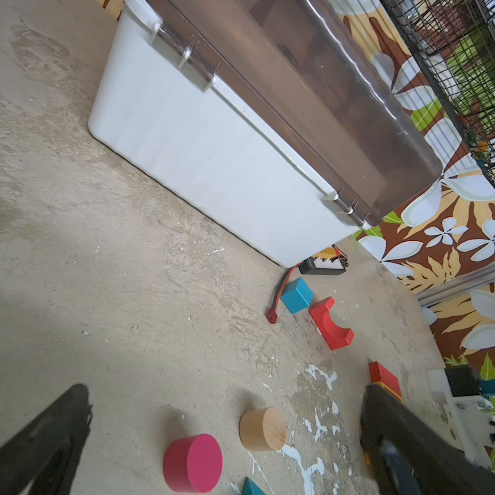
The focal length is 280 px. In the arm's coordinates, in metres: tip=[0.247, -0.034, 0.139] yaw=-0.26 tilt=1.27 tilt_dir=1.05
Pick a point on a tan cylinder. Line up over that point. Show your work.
Tan cylinder: at (261, 427)
Where the gripper would land: (86, 448)
Offset right in the image ≈ 0.127 m
Offset up in the image ≈ 0.018 m
Image right, in the arm's axes = (cos(yaw), sin(yaw)) = (cos(-0.26), sin(-0.26)) = (0.966, -0.257)
Image up, in the arm's axes = (-sin(yaw), cos(yaw)) = (0.257, 0.966)
Move = offset right × image right + offset up × image up = 0.127 × (0.966, -0.257) + 0.018 × (0.257, 0.966) = (0.127, -0.015) m
New position = tip + move = (0.247, -0.034) + (0.127, -0.015) = (0.374, -0.049) m
Length of the move = √(0.127² + (-0.015)²) = 0.128 m
Lined up already (within 0.02 m)? 0.128 ≥ 0.02, so no
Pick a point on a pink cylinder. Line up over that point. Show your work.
Pink cylinder: at (193, 463)
Where the gripper would land: (86, 448)
Offset right in the image ≈ 0.060 m
Offset up in the image ≈ -0.007 m
Image right, in the arm's axes = (cos(yaw), sin(yaw)) = (cos(-0.26), sin(-0.26)) = (0.966, -0.257)
Image up, in the arm's axes = (-sin(yaw), cos(yaw)) = (0.257, 0.966)
Move = offset right × image right + offset up × image up = 0.060 × (0.966, -0.257) + (-0.007) × (0.257, 0.966) = (0.056, -0.022) m
New position = tip + move = (0.247, -0.034) + (0.056, -0.022) = (0.303, -0.056) m
Length of the move = √(0.056² + (-0.022)²) = 0.060 m
Lined up already (within 0.02 m)? 0.060 ≥ 0.02, so no
